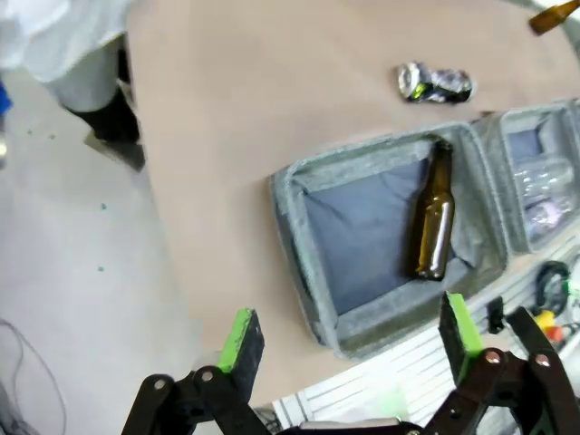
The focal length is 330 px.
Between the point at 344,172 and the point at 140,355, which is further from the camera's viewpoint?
the point at 140,355

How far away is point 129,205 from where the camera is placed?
115.0cm

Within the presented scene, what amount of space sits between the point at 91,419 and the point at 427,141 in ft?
5.01

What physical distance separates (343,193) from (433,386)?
473 millimetres

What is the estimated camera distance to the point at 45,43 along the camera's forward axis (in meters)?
0.33

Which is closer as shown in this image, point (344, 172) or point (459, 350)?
point (459, 350)

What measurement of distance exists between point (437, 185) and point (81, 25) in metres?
0.55

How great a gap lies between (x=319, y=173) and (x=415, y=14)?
38.9 cm

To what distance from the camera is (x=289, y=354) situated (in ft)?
1.30

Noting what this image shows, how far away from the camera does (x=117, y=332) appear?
110.0 centimetres

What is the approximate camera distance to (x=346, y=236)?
41.2cm

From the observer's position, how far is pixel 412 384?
1.881ft

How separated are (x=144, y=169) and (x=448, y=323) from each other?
1.25 meters

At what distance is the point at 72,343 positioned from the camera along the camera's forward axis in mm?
1050

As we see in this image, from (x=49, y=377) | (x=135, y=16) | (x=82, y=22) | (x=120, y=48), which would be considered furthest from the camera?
(x=49, y=377)

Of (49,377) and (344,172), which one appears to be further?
(49,377)

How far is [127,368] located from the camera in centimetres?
109.4

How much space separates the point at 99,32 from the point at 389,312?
587mm

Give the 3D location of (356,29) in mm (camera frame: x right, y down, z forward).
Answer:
(106, -308, 456)

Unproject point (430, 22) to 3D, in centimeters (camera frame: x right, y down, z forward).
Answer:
(26.3, -37.6, 49.7)

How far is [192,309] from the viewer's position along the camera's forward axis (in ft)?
1.23

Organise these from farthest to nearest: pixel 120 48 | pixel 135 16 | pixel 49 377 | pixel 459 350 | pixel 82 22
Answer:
pixel 49 377 → pixel 120 48 → pixel 135 16 → pixel 82 22 → pixel 459 350

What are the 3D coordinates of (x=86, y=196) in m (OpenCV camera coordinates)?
(-0.793, -0.102, 1.112)
